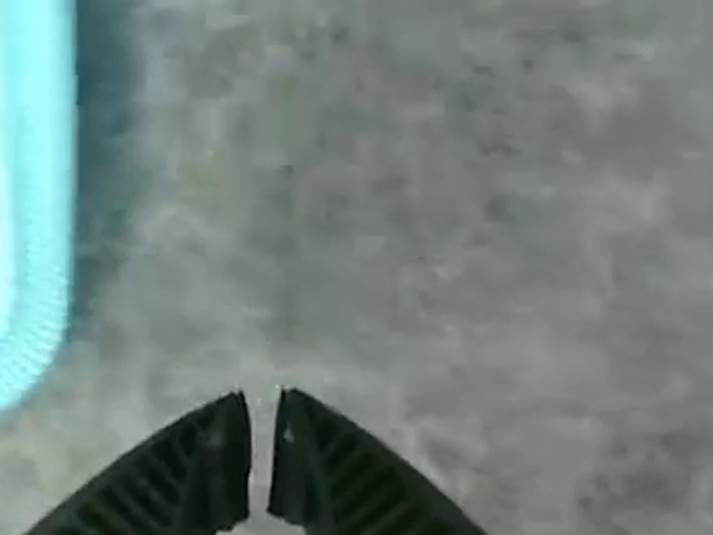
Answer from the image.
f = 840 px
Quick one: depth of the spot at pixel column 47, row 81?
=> It's 5 inches away.
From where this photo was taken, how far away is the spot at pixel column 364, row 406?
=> Somewhere near 6 inches.
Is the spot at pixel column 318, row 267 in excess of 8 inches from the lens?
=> No.
